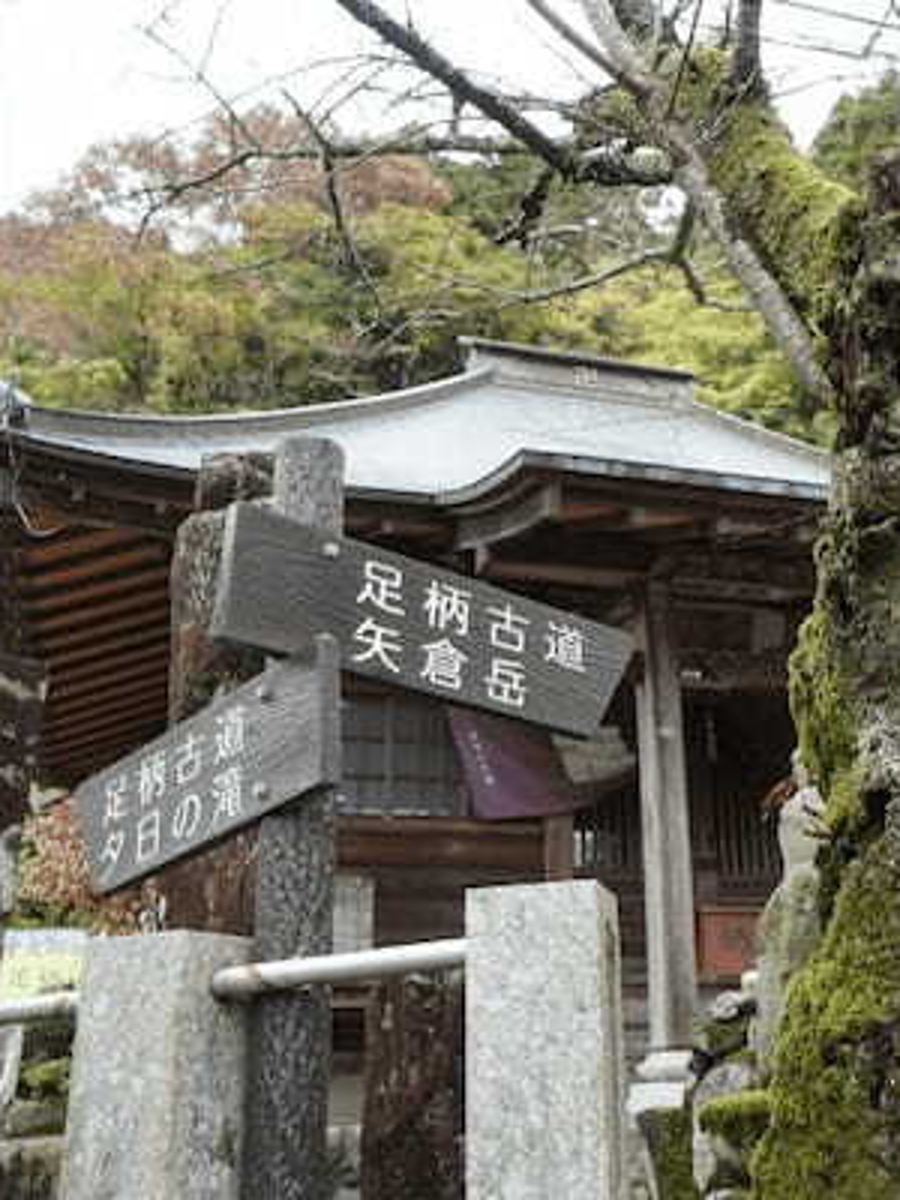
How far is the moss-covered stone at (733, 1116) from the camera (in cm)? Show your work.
Edges: (697, 1118), (770, 1118)
Physical span ≈ 22.6 cm
Span in pixels = 770 − 697 = 73 px
Focal length ≈ 1270 px
Depth = focal length × physical span / span in pixels = 1270 × 22.6 / 73 = 393.2 cm
